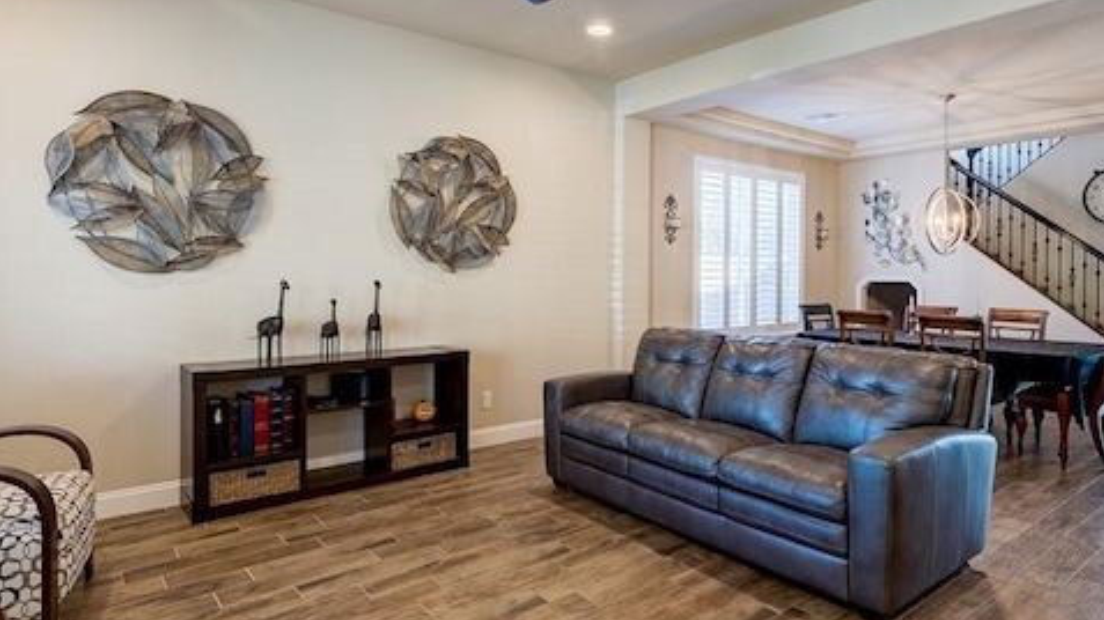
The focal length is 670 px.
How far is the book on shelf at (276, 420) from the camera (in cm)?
392.0
